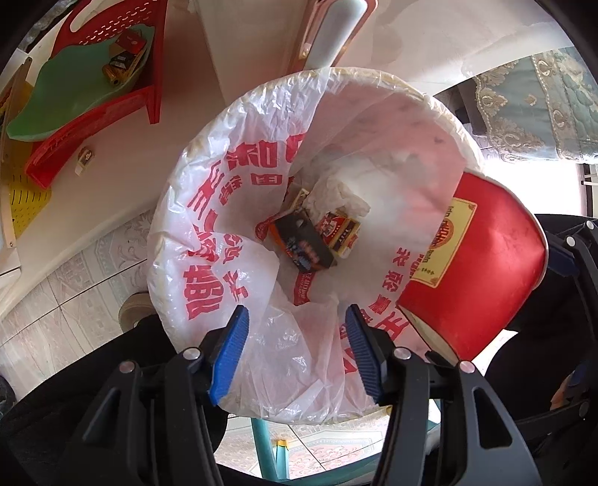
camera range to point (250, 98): 9.3 cm
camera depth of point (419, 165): 17.4 cm
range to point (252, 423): 28.5 cm
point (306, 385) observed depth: 16.8 cm
